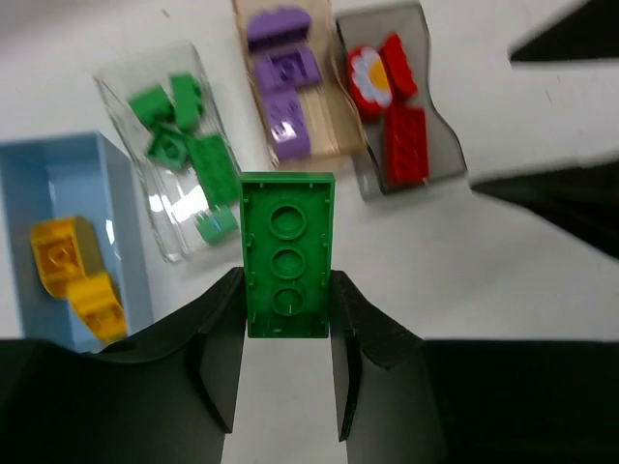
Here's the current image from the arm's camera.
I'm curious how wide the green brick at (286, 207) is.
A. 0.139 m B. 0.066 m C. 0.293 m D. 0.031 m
D
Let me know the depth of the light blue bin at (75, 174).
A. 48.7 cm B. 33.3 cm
B
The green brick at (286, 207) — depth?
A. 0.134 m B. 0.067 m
A
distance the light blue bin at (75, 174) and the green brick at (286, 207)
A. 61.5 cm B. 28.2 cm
B
